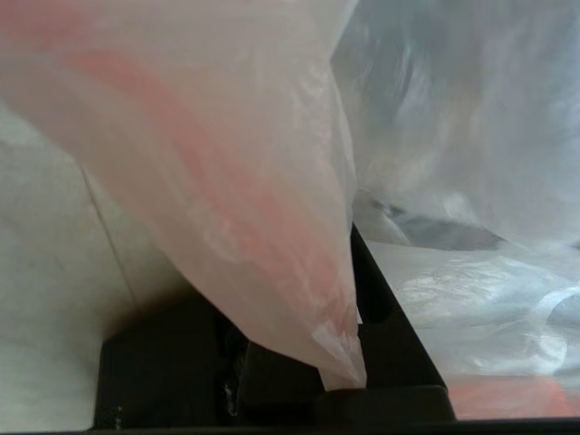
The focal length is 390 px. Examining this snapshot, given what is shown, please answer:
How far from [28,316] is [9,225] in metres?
0.171

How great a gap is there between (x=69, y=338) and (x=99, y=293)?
0.371ft

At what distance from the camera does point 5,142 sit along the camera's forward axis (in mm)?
348

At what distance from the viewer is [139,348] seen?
0.478m

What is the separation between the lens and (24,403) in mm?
652

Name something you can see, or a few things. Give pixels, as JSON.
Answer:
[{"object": "new bag", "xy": [228, 181]}]

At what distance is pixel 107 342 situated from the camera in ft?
1.710

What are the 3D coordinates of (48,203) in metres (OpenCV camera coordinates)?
(-0.254, -0.015, 0.402)

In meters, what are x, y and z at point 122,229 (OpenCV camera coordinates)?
(-0.195, 0.014, 0.449)

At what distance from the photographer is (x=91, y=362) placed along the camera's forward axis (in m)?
0.612

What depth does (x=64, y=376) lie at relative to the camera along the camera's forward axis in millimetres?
626

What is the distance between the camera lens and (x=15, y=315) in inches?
19.82

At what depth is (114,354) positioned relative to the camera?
0.497 metres

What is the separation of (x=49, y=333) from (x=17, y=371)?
0.117 metres

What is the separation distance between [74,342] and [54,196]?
0.929 ft

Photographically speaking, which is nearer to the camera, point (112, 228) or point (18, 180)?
point (18, 180)
